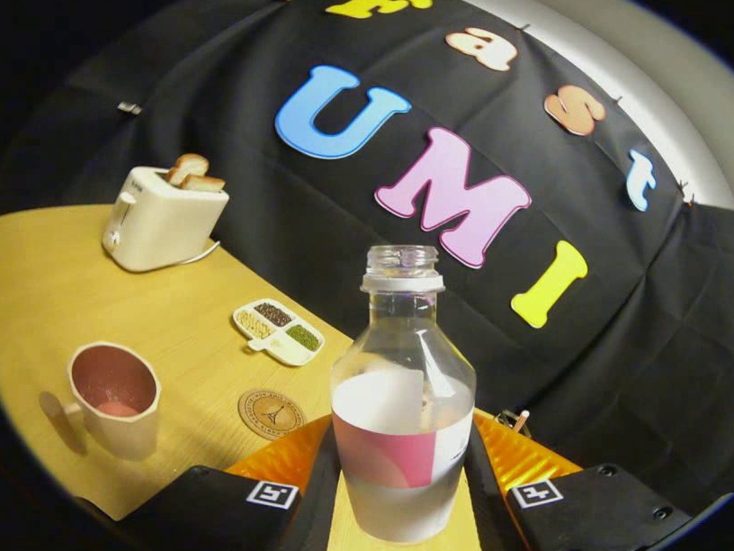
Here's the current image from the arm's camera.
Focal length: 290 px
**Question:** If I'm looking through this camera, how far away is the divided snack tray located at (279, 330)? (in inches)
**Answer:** Approx. 17.8 inches

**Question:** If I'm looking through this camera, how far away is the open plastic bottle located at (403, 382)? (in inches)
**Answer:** Approx. 3.7 inches

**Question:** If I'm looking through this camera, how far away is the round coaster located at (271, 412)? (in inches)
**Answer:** Approx. 11.7 inches

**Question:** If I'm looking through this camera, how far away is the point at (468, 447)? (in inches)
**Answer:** Approx. 3.9 inches

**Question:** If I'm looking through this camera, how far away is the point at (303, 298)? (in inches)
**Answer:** Approx. 30.4 inches

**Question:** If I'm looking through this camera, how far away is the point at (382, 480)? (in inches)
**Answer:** Approx. 3.5 inches

